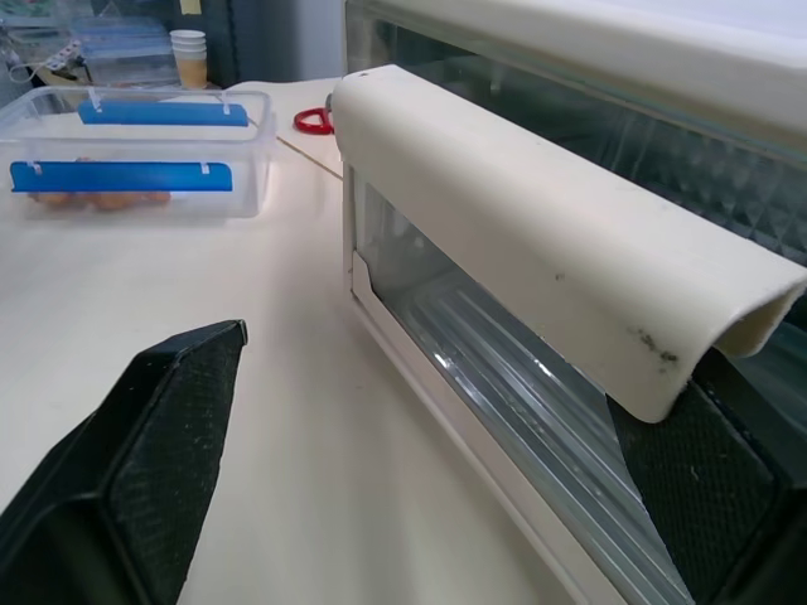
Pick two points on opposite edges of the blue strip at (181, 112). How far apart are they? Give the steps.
Physical size ~ 14.2 cm
Opposite edges: (78, 111), (246, 114)
Size in pixels = sqrt((246 - 78)**2 + (114 - 111)**2) = 168 px
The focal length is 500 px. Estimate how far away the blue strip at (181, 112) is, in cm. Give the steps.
Depth = focal length * physical size / size in pixels = 500 * 14.2 / 168 = 42.3 cm
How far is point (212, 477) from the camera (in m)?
0.083
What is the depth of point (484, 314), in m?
0.256
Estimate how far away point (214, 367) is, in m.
0.085
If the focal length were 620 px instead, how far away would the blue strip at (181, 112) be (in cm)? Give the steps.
Depth = focal length * physical size / size in pixels = 620 * 14.2 / 168 = 52.4 cm
